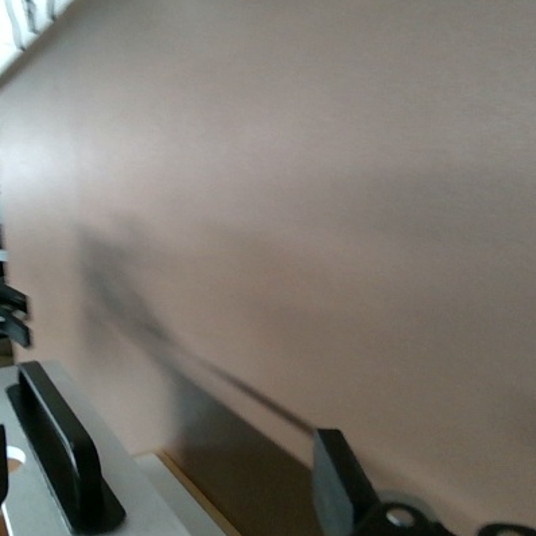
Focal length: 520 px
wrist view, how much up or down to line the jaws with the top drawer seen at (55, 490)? 8.4 centimetres down
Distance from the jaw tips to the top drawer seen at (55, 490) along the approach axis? about 10.8 centimetres
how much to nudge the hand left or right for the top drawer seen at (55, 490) 6.5 centimetres to the left
